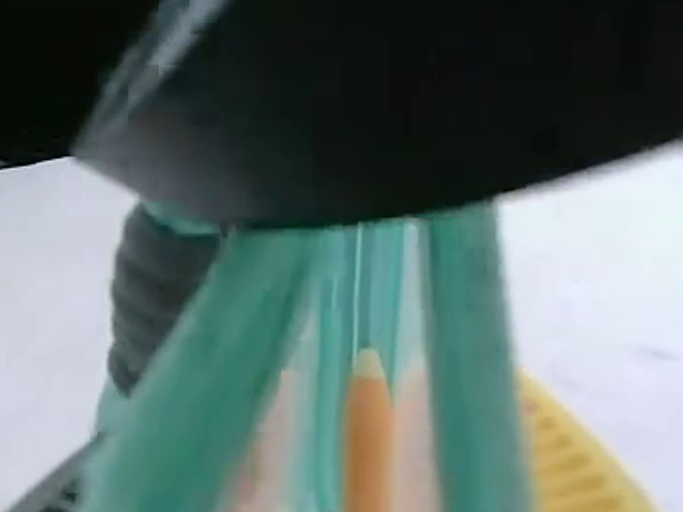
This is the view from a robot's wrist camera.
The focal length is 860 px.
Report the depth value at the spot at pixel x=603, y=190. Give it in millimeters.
roughly 463 mm

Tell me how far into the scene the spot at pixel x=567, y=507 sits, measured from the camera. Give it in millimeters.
roughly 96 mm

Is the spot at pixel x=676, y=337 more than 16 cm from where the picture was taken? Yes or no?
yes

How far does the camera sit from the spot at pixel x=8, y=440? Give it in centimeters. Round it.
roughly 33 cm

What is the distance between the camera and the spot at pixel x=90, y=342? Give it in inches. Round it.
roughly 15 in

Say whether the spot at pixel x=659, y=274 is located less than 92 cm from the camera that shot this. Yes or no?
yes

